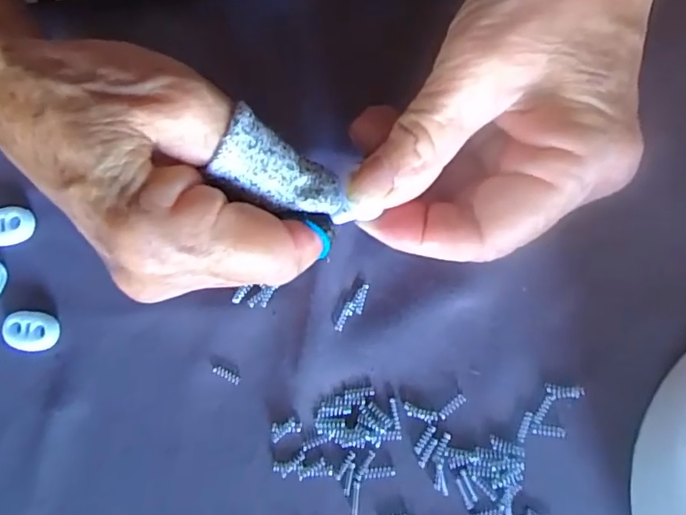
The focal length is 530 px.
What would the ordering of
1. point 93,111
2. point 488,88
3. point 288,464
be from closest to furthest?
point 93,111 < point 488,88 < point 288,464

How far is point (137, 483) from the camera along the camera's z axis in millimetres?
202

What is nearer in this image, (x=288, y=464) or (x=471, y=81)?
(x=471, y=81)

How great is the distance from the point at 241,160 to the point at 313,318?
0.239 ft

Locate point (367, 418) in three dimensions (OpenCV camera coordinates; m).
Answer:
(0.009, 0.061, 0.203)

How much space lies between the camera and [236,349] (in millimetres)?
209

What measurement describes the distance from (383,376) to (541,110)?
0.11m

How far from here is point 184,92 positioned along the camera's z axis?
14.3cm

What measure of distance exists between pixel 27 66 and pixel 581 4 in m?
0.15

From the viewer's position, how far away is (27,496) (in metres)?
0.20

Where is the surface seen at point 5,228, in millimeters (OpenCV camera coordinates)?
(-139, -12, 211)

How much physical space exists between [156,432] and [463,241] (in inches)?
5.39

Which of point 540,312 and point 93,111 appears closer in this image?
point 93,111

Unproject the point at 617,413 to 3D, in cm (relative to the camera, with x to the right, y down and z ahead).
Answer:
(10.0, 5.7, 20.1)

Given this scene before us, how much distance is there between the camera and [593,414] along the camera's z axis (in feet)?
0.66

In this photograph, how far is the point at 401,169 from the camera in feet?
0.55

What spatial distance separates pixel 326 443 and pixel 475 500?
0.190 ft

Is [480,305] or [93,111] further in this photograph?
[480,305]

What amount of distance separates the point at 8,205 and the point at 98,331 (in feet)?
0.21

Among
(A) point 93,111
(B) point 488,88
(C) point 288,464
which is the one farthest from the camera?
(C) point 288,464

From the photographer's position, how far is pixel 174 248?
141 mm

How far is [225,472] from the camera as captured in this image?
0.20m

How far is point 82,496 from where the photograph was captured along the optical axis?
0.20 meters
